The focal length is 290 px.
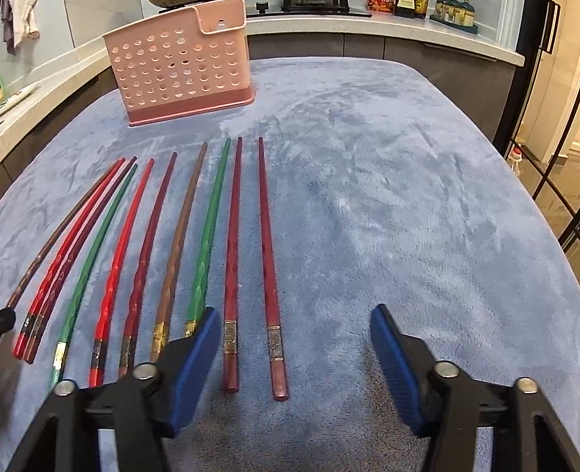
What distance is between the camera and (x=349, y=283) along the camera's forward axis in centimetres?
17.1

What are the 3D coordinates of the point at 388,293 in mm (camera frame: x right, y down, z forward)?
(58, 34, 165)

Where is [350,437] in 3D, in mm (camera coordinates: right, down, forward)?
(28, 94, 113)

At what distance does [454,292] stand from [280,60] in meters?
0.514

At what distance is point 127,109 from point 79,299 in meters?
0.289

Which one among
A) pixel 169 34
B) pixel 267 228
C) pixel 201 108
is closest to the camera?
pixel 267 228

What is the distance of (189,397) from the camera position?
0.074 m

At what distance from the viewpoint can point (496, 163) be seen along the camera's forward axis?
253mm

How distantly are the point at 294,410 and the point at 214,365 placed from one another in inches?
1.92

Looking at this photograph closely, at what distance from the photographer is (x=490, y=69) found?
2.285 feet

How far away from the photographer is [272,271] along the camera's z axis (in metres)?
0.179

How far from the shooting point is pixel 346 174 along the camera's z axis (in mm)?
240

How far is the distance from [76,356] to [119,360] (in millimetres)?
41

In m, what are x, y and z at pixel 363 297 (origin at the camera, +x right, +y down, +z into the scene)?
(0.042, 0.035, 0.164)

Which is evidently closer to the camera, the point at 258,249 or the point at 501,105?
the point at 258,249

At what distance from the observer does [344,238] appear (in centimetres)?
19.4

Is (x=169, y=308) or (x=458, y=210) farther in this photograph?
(x=458, y=210)

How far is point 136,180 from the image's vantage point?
26.3 cm

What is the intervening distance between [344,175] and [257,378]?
0.562 ft

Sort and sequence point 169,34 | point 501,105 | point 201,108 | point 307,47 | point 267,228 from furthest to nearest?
point 501,105 → point 307,47 → point 201,108 → point 169,34 → point 267,228

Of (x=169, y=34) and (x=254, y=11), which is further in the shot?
(x=254, y=11)

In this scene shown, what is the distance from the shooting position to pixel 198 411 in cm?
12.6

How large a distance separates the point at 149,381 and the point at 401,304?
13.8cm
